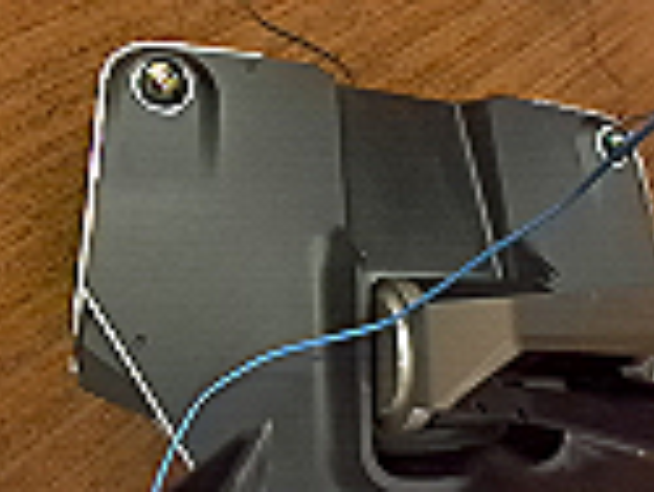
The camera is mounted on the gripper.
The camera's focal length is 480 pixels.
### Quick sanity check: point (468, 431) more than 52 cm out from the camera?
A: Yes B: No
B: No

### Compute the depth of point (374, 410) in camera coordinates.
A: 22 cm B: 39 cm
B: 39 cm

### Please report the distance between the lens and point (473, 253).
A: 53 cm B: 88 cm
A: 53 cm

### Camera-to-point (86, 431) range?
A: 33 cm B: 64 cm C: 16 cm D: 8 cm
B: 64 cm

